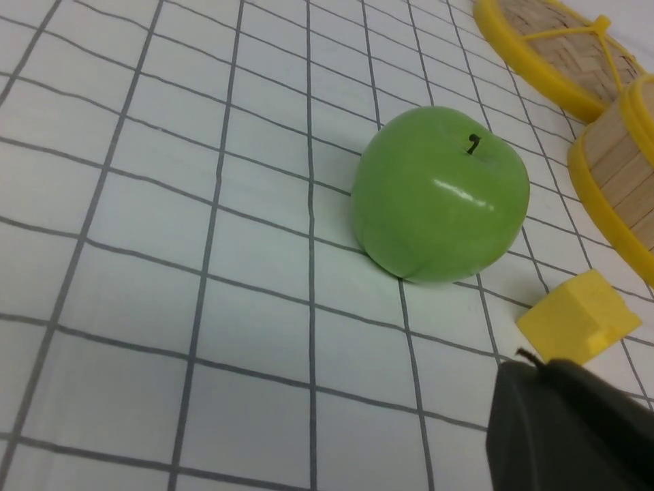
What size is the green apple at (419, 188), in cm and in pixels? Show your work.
Actual size ≈ 7.6 cm
Edges: (364, 151), (508, 247)
Size in the image = √((508 - 364)² + (247 - 151)²) = 173 px
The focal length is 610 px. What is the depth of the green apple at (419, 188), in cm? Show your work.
Depth = focal length · actual size / size in the image = 610 · 7.6 / 173 = 26.8 cm
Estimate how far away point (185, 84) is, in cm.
32.5
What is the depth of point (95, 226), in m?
0.244
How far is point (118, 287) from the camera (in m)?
0.231
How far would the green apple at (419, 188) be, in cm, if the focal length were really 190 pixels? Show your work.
Depth = focal length · actual size / size in the image = 190 · 7.6 / 173 = 8.3 cm
